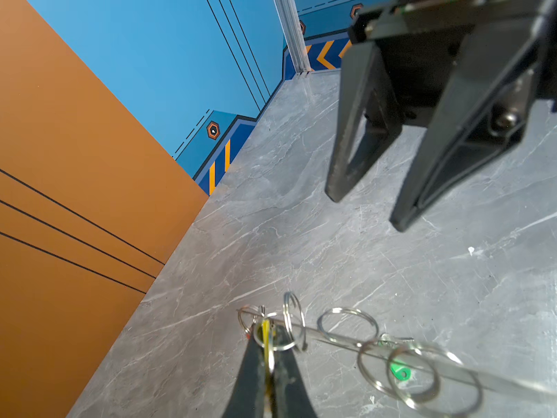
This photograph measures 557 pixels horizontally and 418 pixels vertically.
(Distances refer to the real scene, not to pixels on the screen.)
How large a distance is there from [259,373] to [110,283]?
55.9 cm

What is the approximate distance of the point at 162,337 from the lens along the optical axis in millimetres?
480

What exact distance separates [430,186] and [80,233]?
0.55 meters

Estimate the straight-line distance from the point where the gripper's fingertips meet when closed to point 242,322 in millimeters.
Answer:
376

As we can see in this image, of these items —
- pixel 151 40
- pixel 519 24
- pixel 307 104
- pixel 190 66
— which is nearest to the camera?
pixel 519 24

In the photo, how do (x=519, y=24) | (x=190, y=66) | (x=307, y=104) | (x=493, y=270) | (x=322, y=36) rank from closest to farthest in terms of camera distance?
(x=519, y=24) < (x=493, y=270) < (x=190, y=66) < (x=307, y=104) < (x=322, y=36)

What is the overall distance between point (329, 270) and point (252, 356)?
0.37 m

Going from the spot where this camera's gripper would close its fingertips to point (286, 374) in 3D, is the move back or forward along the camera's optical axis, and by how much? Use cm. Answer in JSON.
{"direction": "back", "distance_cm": 2.6}

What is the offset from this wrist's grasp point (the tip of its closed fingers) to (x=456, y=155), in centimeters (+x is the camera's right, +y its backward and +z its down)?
(9.7, -3.1, -7.5)

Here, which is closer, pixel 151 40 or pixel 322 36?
pixel 151 40

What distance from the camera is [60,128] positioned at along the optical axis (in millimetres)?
374

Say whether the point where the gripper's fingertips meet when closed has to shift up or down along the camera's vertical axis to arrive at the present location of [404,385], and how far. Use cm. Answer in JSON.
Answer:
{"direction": "down", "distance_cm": 16.5}

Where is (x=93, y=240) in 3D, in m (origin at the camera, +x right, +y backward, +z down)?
(-0.364, -0.447, 0.058)

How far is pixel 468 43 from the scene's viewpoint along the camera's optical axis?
0.309ft

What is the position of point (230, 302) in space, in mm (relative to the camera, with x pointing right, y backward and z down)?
(-97, -467, 174)

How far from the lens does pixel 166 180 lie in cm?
54.9

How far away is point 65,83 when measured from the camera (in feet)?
1.21

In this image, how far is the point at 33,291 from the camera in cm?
38.7

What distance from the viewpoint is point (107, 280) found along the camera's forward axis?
482 millimetres

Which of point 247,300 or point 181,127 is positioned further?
point 181,127

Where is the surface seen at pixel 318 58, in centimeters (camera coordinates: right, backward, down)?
(14.2, -84.4, -50.8)

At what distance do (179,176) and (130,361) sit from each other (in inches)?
15.32

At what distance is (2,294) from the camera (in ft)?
1.17

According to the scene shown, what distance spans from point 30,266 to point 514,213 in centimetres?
78.1

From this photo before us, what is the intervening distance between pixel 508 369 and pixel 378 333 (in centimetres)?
14.0

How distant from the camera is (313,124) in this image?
0.66m

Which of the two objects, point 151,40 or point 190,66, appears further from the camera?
point 190,66
